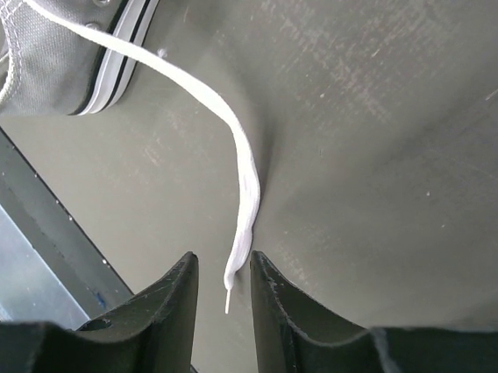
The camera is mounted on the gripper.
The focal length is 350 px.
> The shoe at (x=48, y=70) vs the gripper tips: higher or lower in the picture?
Higher.
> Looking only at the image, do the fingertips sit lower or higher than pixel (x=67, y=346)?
Higher.
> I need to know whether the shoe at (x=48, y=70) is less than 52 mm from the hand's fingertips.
No.
